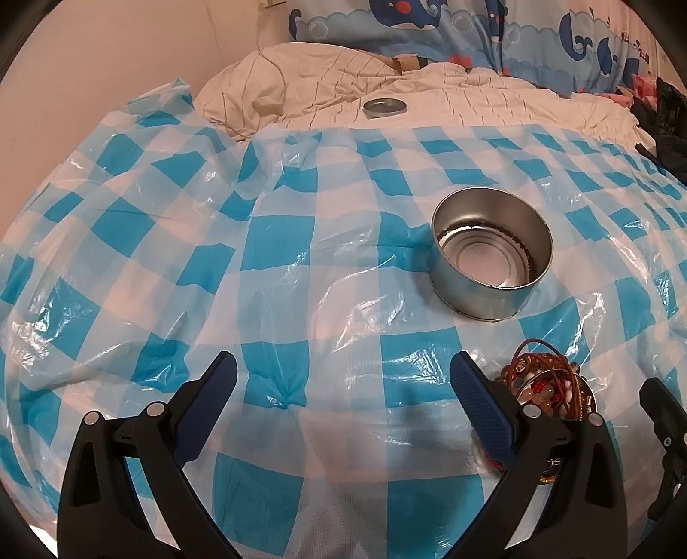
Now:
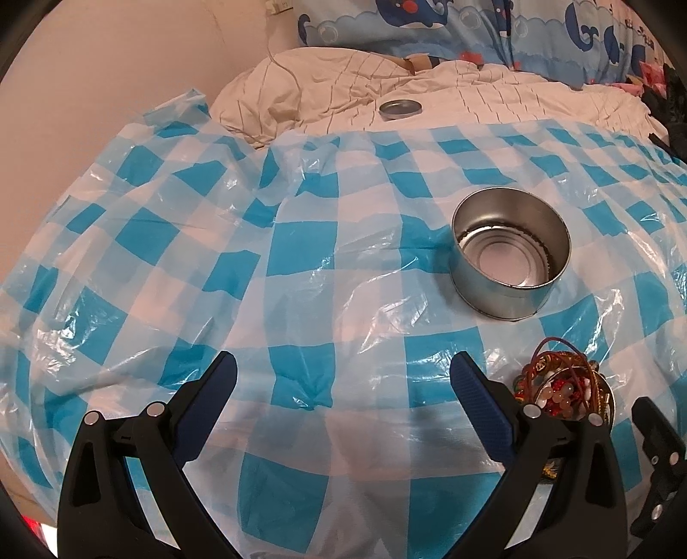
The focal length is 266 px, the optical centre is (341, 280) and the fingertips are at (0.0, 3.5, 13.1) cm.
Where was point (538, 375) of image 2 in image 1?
[517, 376]
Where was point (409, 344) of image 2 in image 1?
[385, 343]
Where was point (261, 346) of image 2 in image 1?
[235, 343]
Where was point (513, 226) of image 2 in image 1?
[494, 227]
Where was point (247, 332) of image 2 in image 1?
[221, 328]
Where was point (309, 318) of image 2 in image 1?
[284, 315]
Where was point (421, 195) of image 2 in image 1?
[401, 193]
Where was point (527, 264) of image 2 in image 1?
[507, 265]
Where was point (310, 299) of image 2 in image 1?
[284, 296]
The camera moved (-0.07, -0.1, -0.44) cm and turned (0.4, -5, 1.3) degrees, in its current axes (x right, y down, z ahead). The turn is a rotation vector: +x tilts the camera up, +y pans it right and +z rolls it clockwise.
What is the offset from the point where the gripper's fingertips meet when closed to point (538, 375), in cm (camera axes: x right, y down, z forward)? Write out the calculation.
In image 1: (517, 376)
Lens distortion: too large to triangulate
Estimated depth ~ 12.6 cm
Right of the camera ~ 12.5 cm
Down from the camera ~ 6.0 cm
Offset = (right, down, depth) - fingertips = (12.5, 6.0, 12.6) - (0.0, 3.5, 13.1) = (12.5, 2.5, -0.5) cm
Is that point where the fingertips would close? no
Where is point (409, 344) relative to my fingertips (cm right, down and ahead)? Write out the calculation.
In image 1: (385, 343)
Lens distortion: small
Without the rotation = (385, 343) rotated by (-0.4, 5, -1.3) degrees = (411, 345)
Shift in x = 411 - 409 = 2 px, too small to triangulate
Estimated depth ~ 18.0 cm
Right of the camera ~ 4.9 cm
Down from the camera ~ 4.5 cm
Offset = (right, down, depth) - fingertips = (4.9, 4.5, 18.0) - (0.0, 3.5, 13.1) = (4.9, 1.0, 4.9) cm
Is that point where the fingertips would close? no
